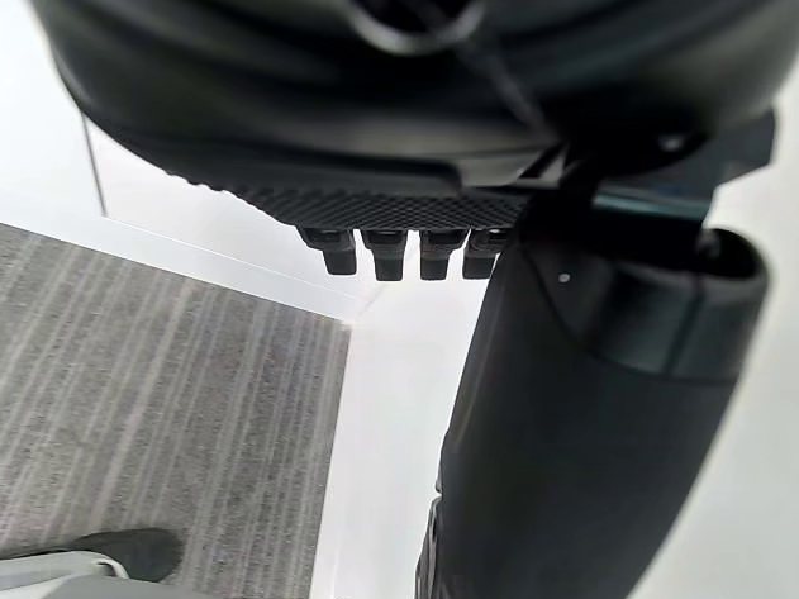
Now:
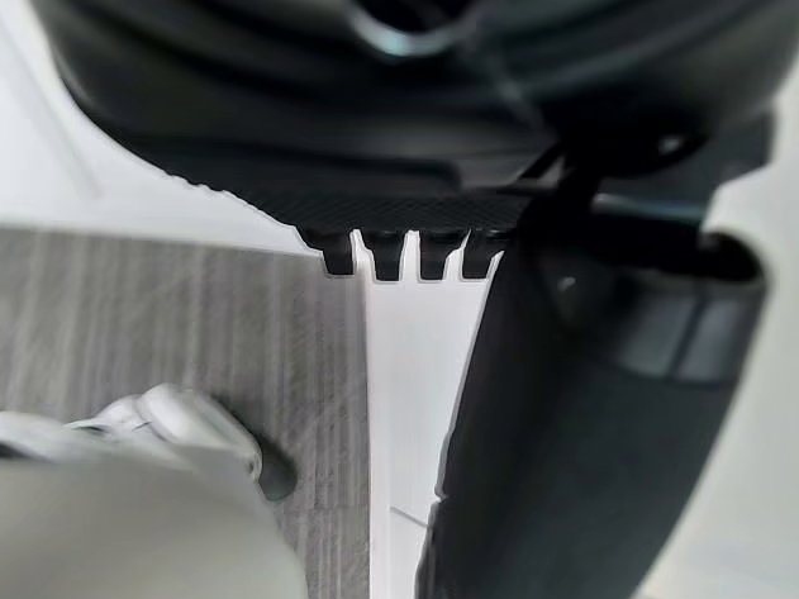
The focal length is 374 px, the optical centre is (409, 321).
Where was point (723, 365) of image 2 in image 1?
on the gripper
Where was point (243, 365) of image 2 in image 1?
[201, 409]
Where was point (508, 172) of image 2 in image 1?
on the gripper
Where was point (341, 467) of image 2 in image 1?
[283, 547]
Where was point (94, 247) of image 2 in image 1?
[82, 262]
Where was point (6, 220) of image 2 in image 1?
[1, 220]
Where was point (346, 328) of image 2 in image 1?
[320, 388]
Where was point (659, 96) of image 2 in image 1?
on the gripper
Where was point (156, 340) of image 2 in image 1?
[115, 366]
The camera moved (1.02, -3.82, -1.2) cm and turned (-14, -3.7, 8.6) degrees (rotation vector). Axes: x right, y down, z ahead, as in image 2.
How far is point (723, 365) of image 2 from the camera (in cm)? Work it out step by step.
Match in image 1: it moves with the camera, so can't triangulate
Estimated depth ≈ 4.1 cm
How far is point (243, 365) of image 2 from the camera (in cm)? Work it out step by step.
Match in image 1: (201, 409)
Lens distortion: small
Without the rotation = (201, 409) rotated by (14, 3.7, -8.6) degrees = (246, 341)
Parallax in y = 341 - 365 = -24 px
Pixels from centre = 341 - 321 = 20 px
Depth = (focal length × move down - pixels from centre × move ahead) / parallax = (374 × (-3.82) - 20 × (-1.2)) / (-24) = (-1428.68 - (-24)) / (-24) = -1404.68 / (-24) = 58.5 cm
